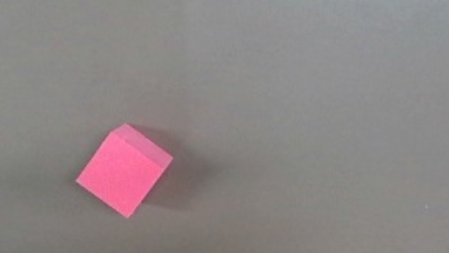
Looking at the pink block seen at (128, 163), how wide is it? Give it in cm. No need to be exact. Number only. 6
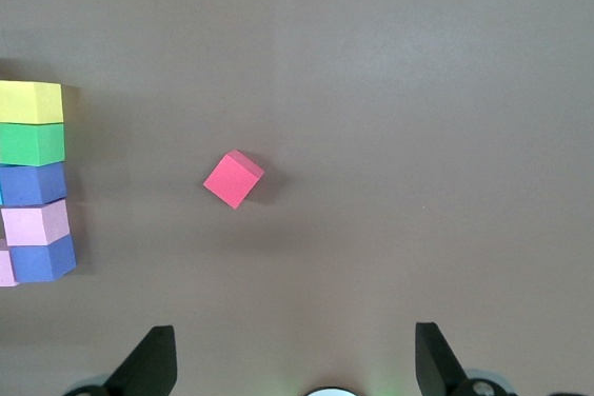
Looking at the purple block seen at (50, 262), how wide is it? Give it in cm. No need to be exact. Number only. 6
